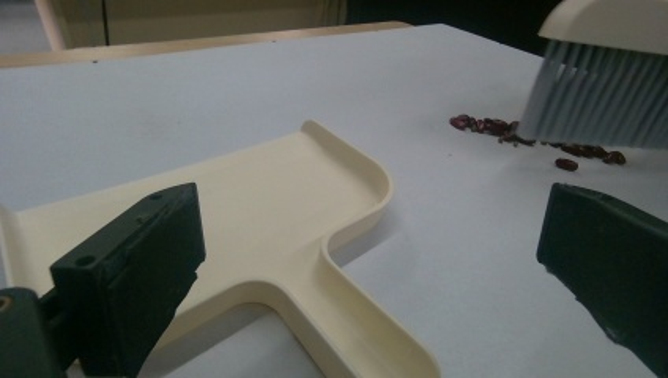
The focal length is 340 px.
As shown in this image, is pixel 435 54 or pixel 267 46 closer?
pixel 267 46

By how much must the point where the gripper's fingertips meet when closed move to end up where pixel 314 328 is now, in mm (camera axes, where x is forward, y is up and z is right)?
(12, -49, -17)

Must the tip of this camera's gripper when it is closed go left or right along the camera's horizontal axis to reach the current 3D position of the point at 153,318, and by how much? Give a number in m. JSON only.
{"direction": "left", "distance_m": 0.048}

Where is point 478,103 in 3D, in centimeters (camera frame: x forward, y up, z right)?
(36.2, 9.2, 15.3)

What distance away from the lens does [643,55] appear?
22.4 centimetres

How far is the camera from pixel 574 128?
0.795 feet

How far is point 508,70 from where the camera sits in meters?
0.480

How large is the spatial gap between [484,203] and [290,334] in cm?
15.1

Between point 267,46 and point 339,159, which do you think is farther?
point 267,46

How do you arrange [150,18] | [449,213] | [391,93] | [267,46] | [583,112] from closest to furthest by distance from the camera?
[449,213], [583,112], [391,93], [267,46], [150,18]

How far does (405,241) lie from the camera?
186 millimetres

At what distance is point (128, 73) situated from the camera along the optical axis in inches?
11.96

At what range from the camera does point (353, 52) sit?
0.445 metres

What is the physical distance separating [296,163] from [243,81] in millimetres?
144

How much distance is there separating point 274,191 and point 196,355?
0.098 m

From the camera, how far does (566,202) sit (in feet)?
0.262

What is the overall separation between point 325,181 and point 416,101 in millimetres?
176

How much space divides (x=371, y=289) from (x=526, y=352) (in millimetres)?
70

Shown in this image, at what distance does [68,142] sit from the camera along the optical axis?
214mm

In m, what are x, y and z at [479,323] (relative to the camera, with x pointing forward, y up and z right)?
(0.152, -0.060, 0.065)

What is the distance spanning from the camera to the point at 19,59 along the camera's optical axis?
0.325 metres

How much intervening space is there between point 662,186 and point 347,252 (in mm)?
274

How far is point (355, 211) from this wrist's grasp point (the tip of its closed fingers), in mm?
86

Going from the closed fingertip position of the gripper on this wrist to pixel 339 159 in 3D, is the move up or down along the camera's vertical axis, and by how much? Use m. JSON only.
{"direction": "up", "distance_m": 0.021}

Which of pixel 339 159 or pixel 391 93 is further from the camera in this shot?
pixel 391 93

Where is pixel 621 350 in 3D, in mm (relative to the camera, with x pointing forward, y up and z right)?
(151, -72, 127)

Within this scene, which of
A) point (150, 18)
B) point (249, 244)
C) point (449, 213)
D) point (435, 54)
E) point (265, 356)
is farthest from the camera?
point (150, 18)
